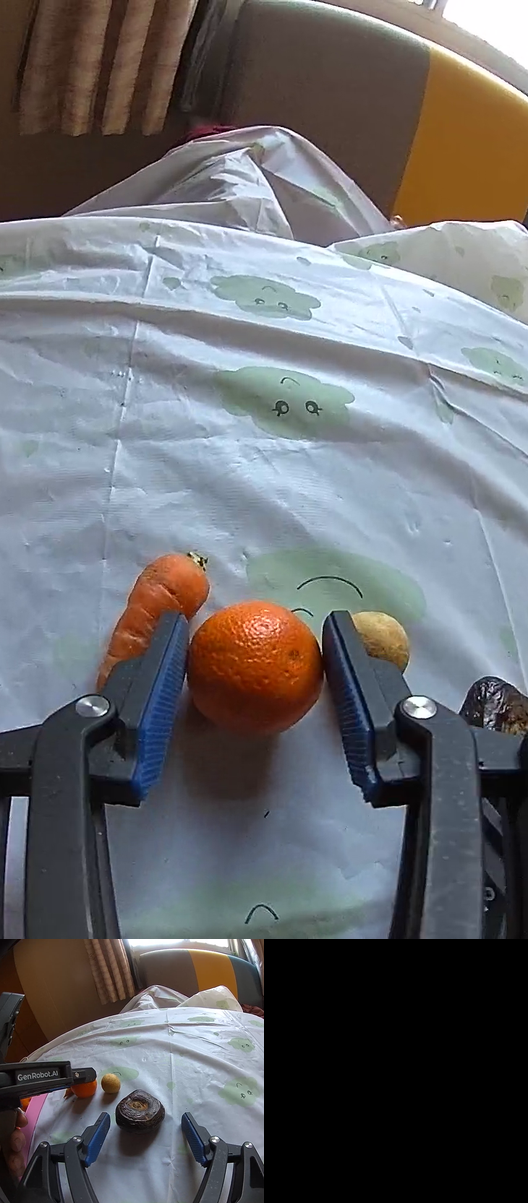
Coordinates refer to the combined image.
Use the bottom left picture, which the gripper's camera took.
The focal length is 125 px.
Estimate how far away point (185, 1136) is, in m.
0.11
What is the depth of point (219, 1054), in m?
0.17
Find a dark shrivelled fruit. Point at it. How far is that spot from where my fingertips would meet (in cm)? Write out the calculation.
Where the fingertips would meet: at (146, 1115), depth: about 12.9 cm
Dark shrivelled fruit: at (140, 1111), depth: about 10.8 cm
Ahead = object depth - fingertip depth = 10.8 - 12.9 = -2.1 cm
Right of the fingertips: about -0.6 cm
Down from the fingertips: about -0.9 cm
Total distance = sqrt(ahead^2 + right^2 + down^2) = sqrt((-2.1)^2 + (-0.6)^2 + (-0.9)^2) = 2.4 cm
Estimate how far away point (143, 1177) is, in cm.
8.6
